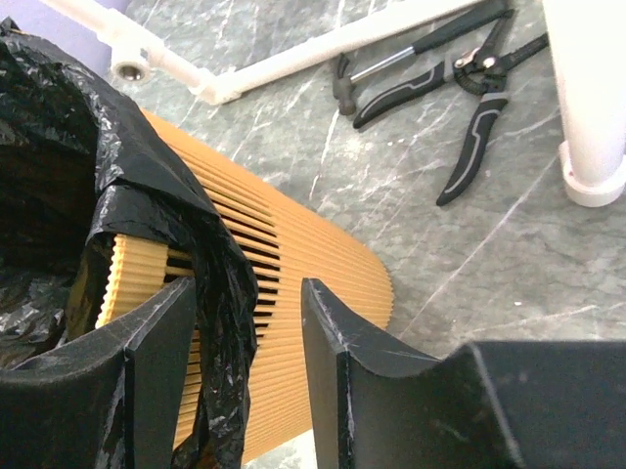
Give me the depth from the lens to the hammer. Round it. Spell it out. thirty-eight centimetres
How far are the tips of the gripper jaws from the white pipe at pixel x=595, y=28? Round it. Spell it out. fourteen centimetres
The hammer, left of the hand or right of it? right
